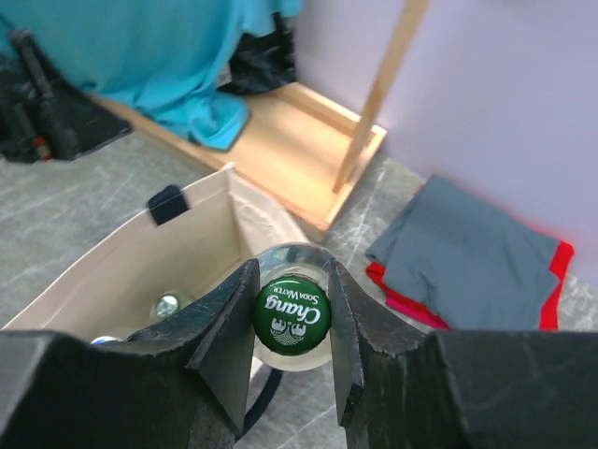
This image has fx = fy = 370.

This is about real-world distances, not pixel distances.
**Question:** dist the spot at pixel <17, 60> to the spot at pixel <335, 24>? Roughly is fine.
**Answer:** 0.44 m

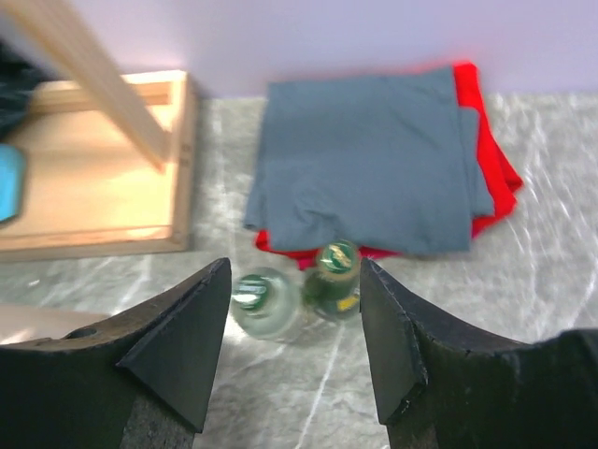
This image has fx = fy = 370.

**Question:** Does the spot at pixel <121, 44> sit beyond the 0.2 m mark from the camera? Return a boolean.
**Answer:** True

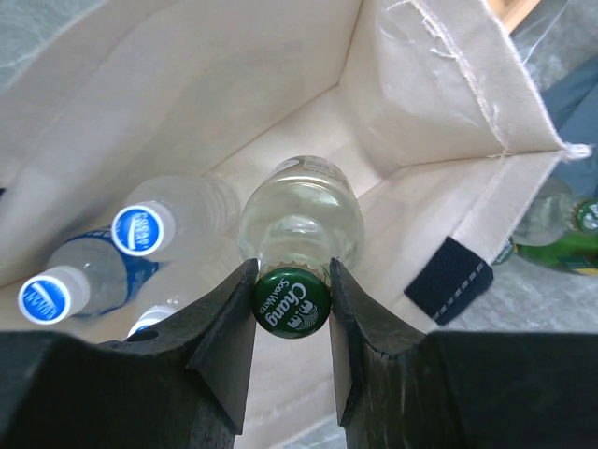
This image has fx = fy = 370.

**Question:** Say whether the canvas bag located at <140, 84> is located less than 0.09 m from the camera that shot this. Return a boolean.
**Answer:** False

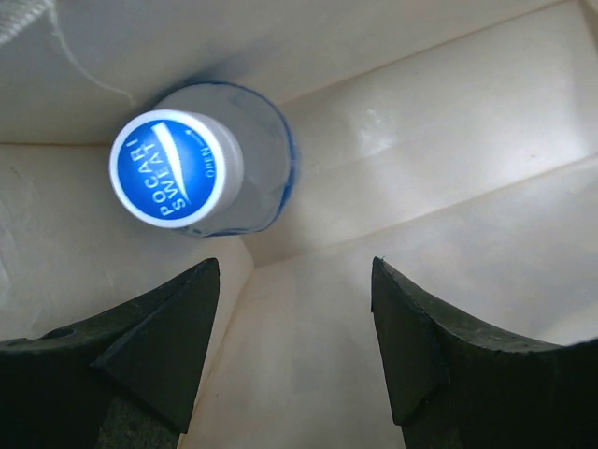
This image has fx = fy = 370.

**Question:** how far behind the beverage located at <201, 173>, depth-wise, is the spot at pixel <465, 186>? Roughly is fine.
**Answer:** 0.20 m

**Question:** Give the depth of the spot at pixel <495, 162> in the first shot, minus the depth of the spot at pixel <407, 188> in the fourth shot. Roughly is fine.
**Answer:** 0.30 m

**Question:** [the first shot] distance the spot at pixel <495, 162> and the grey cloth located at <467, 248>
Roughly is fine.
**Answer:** 0.15 m

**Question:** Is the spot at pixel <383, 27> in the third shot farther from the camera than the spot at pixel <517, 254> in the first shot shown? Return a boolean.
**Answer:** False

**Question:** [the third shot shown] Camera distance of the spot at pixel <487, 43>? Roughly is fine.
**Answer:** 0.17 m

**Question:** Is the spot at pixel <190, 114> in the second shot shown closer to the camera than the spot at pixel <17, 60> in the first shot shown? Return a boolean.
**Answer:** False

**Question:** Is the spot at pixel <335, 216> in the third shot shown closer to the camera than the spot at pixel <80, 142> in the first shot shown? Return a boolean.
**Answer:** True

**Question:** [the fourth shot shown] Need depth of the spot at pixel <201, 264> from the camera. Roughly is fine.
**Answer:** 0.13 m

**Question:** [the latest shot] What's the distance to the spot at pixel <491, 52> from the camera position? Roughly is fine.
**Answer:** 0.28 m

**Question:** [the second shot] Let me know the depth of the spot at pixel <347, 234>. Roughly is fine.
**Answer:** 0.40 m

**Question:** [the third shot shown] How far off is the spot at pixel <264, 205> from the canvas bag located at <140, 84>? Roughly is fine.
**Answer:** 0.11 m

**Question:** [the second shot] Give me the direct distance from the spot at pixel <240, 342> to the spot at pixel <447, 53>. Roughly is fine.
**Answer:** 0.43 m

